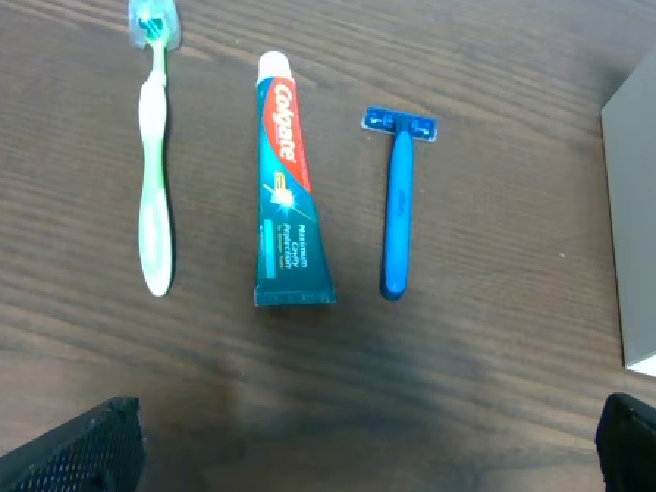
With x counting up from the image's left edge, would assigning the green toothbrush at column 154, row 18's x to the blue razor at column 408, row 127 by mistake give an x that is too large or too small? too small
Which direction, right or left, would the blue razor at column 408, row 127 need to go to end up on the other side of the green toothbrush at column 154, row 18 as seen by the camera? left
